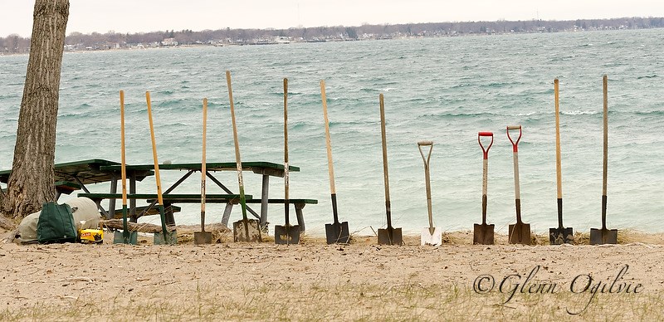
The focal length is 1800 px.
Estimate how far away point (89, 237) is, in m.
17.047
